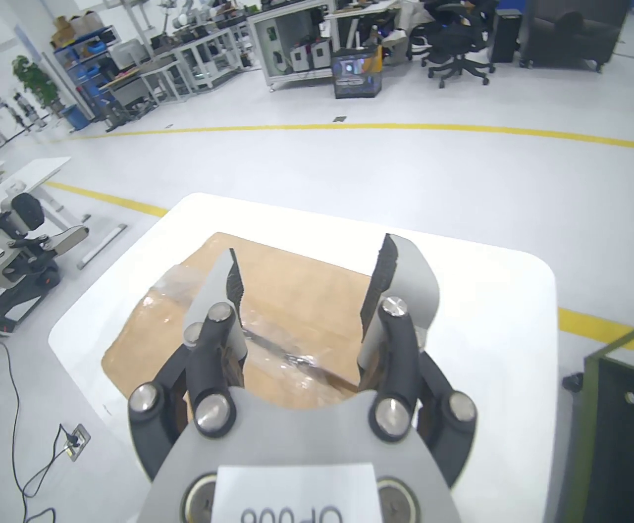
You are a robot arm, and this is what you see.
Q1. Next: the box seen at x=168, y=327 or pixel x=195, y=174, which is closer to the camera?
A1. The box seen at x=168, y=327.

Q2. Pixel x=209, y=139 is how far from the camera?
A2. 2.7m.

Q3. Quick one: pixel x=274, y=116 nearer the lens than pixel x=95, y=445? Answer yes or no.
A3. No.

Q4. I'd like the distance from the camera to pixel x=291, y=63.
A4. 3.0m.

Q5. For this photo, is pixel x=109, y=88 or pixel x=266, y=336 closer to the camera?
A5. Pixel x=266, y=336.

